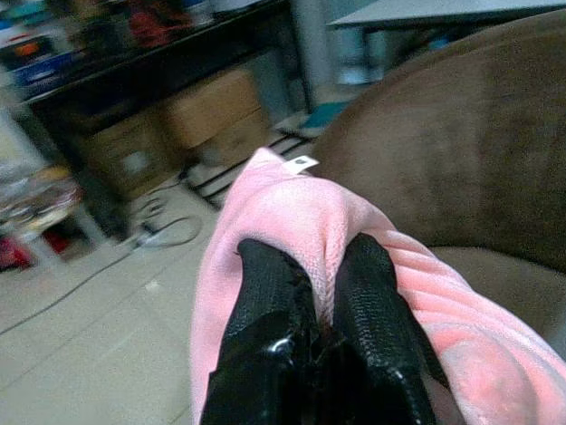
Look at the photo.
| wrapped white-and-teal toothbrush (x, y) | not in frame |
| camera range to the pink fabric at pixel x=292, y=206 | 8 cm |
